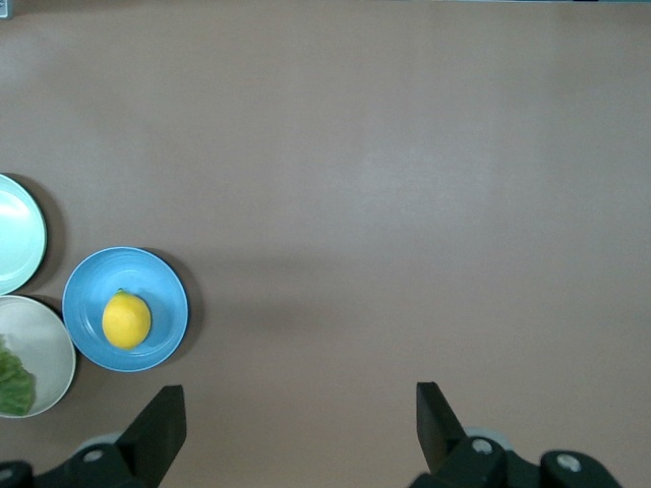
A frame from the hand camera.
**what is distance of the lemon at 127,319 to the camera
A rough figure will do.**
~57 cm

**what is distance of the spot at pixel 479,249 to the camera
A rough figure will do.**
~61 cm

**what is distance of the blue plate at 164,290 to the camera
A rough figure will do.**
~62 cm

